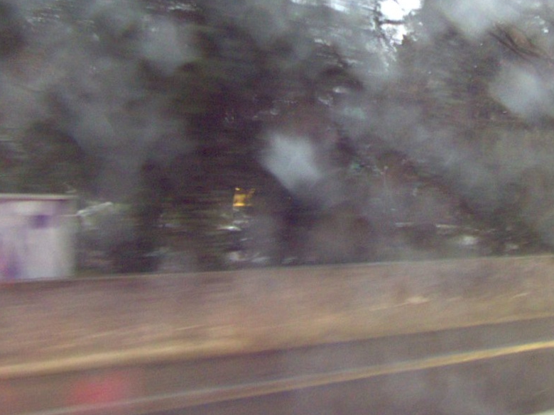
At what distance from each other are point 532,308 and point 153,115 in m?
5.31

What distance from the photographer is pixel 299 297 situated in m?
7.29

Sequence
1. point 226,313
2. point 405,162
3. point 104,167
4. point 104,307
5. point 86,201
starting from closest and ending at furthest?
1. point 104,307
2. point 226,313
3. point 104,167
4. point 405,162
5. point 86,201

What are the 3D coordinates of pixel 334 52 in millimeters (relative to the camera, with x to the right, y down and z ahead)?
(664, -1704, 7985)

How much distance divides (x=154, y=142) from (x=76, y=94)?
1.70 meters

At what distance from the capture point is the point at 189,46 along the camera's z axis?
7.25 m

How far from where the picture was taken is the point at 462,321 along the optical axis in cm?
837

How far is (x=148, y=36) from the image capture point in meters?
7.20

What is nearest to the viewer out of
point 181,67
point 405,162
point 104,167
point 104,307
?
point 104,307

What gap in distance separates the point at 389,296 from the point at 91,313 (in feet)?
10.8

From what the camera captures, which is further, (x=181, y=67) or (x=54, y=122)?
(x=54, y=122)

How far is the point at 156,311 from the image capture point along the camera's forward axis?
654cm

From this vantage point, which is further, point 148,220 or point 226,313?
point 148,220

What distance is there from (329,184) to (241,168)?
1.35 meters

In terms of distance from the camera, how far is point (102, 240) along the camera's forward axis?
10.8m

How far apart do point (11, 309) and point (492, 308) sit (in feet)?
18.3

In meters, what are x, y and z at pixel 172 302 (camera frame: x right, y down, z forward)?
(-0.96, 0.85, 6.67)

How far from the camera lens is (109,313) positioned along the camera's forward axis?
6376 mm

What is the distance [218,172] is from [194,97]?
0.92 meters

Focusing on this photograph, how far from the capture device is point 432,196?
10.8 m

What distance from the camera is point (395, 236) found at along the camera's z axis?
420 inches

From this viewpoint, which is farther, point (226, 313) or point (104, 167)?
point (104, 167)

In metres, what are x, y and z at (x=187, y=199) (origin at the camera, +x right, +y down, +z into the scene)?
(-0.99, -0.08, 7.94)
